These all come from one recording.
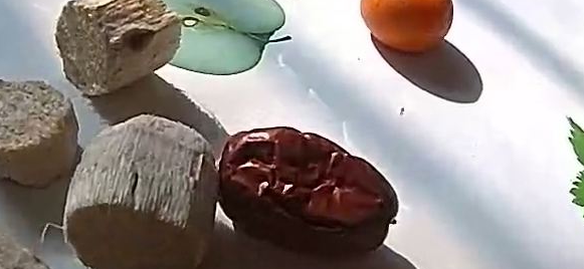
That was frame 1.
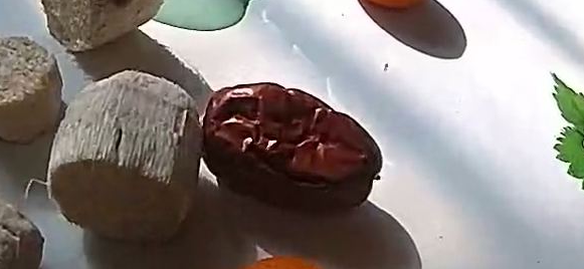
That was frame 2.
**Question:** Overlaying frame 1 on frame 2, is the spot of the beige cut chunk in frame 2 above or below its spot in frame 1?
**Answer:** above

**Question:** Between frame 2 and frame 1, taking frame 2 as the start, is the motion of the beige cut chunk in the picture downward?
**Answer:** yes

